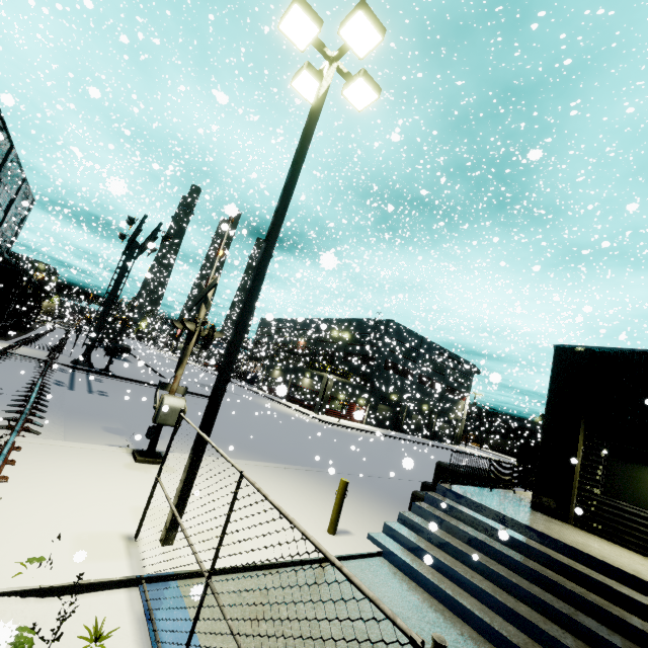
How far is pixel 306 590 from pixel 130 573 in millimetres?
2663

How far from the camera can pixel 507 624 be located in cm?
554

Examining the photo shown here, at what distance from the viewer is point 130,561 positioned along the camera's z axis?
4.52m

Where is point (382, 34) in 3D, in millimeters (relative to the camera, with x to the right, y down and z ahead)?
(1108, -5499, 6164)

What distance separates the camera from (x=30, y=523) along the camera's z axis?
4695 mm

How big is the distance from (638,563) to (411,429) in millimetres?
44903

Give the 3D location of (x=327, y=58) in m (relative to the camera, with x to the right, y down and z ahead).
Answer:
(0.08, -5.67, 6.92)

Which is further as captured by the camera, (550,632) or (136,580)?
(550,632)

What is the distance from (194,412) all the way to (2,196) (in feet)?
103

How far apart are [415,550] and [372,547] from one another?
0.96m

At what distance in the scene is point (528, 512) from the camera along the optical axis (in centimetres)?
888

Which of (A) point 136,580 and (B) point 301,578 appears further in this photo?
(B) point 301,578

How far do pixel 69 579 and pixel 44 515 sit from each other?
1.61 metres

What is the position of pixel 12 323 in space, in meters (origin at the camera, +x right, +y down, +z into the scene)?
(-27.28, -0.04, 28.39)

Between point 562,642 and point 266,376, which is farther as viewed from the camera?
point 266,376

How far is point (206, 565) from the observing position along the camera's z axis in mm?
4926

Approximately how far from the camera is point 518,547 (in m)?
7.02

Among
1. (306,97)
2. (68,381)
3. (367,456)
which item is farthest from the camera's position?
(367,456)

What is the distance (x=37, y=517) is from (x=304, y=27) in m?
9.75

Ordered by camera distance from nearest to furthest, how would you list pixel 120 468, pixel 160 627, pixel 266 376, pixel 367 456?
1. pixel 160 627
2. pixel 120 468
3. pixel 367 456
4. pixel 266 376

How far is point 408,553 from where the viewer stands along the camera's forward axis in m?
7.18

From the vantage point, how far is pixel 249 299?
586cm

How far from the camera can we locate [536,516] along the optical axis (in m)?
8.66
